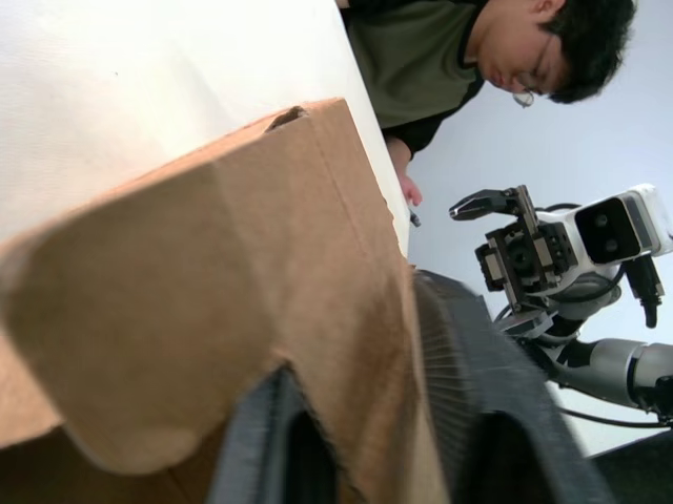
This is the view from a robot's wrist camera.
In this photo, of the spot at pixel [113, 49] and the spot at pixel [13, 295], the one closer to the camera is the spot at pixel [13, 295].
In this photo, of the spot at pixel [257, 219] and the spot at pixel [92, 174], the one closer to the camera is the spot at pixel [257, 219].
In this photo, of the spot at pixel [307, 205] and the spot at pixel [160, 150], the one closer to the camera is the spot at pixel [307, 205].
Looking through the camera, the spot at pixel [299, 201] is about 0.07 m away.
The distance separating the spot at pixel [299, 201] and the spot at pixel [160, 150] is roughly 0.12 m.
